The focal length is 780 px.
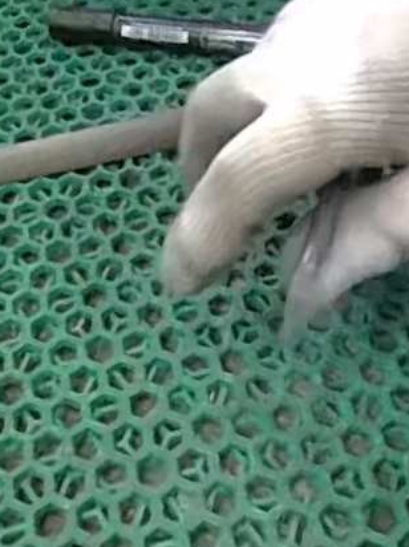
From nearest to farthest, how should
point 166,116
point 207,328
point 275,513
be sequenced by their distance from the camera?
point 275,513 → point 207,328 → point 166,116

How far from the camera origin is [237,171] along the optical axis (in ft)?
0.67

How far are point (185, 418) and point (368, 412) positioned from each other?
5.5 centimetres

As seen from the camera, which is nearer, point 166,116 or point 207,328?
point 207,328

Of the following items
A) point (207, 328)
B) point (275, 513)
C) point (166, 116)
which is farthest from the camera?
point (166, 116)

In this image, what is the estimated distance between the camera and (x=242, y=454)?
244mm

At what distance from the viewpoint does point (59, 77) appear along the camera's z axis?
34.0cm

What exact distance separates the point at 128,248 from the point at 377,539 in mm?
122

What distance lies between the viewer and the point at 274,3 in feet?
1.21

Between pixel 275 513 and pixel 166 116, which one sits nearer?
pixel 275 513

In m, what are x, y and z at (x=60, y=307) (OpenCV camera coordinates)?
(-0.050, 0.011, 0.273)

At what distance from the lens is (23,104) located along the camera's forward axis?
1.088 feet

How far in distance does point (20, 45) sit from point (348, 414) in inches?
8.82

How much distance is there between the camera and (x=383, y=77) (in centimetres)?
19.5

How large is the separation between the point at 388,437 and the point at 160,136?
0.471ft

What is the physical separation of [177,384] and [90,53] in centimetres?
17.1

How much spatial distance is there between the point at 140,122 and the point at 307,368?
4.86 inches

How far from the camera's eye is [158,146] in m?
0.31

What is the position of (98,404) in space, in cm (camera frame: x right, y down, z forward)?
(-3.4, 4.0, 25.2)

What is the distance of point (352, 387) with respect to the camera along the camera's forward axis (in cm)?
25.4

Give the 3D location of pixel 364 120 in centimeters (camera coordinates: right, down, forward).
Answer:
(4.0, -3.9, 19.7)

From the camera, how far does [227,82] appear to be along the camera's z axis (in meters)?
0.22
